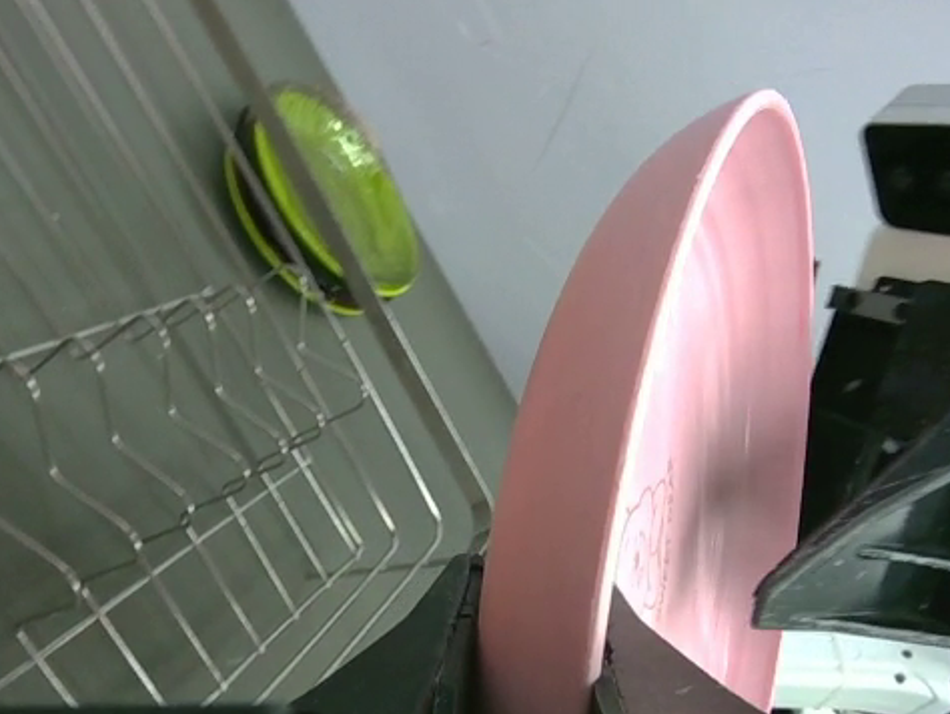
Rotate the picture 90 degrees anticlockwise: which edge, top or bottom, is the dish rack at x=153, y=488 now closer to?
bottom

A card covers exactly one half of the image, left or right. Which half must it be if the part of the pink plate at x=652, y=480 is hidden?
right

